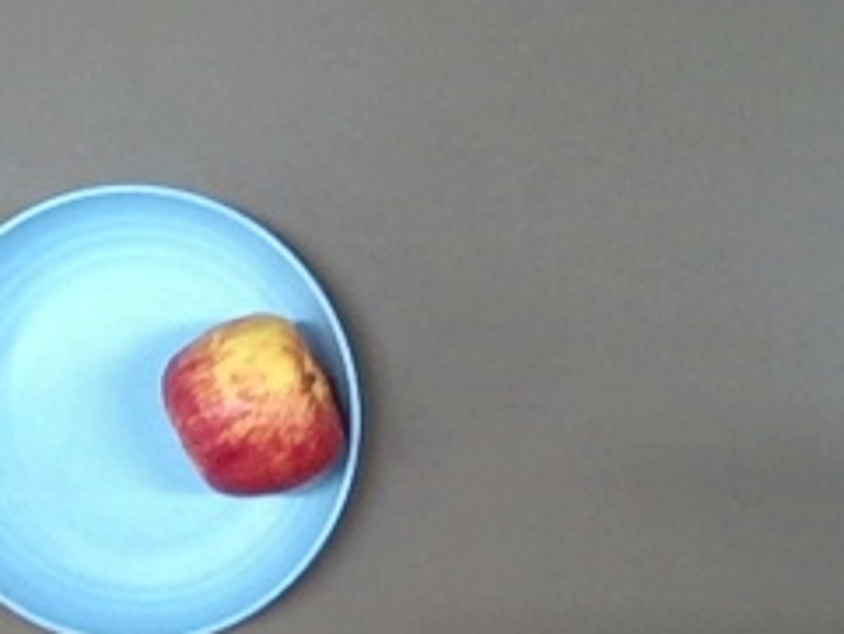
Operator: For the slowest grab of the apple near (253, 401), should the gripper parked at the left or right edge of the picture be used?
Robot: Right
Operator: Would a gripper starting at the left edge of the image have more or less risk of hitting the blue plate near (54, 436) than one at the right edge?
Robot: More
